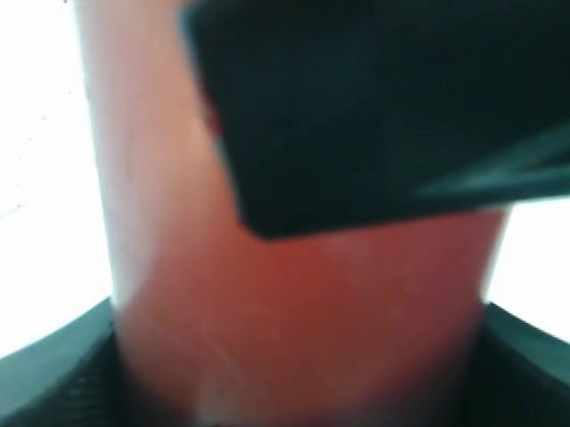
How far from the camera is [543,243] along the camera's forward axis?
412 millimetres

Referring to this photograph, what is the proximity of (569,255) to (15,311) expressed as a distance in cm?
52.0

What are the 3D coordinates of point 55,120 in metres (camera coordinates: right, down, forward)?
(-0.259, -0.084, 0.503)

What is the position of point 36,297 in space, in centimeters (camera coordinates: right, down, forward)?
(-24.4, 10.2, 43.7)

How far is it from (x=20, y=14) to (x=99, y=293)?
266 mm

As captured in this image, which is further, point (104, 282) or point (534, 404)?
point (104, 282)

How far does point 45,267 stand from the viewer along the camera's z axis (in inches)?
18.29

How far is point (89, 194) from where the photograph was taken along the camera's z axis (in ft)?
1.77

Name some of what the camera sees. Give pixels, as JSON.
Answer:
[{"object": "dark blurred block", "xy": [374, 107]}]

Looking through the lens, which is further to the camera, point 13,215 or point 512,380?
point 13,215

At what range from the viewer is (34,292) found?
0.44 metres

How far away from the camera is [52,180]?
540mm

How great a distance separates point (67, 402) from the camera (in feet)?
0.23

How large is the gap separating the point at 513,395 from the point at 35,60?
474 millimetres

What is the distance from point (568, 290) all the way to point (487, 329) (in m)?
0.36

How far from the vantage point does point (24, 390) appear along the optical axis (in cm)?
6.4

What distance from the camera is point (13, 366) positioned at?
0.07 m
